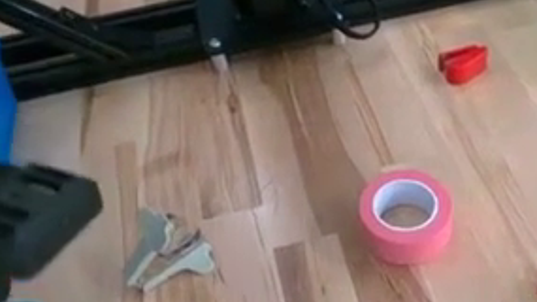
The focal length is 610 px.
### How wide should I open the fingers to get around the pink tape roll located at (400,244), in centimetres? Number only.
6

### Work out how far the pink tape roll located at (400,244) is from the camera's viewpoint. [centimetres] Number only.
38

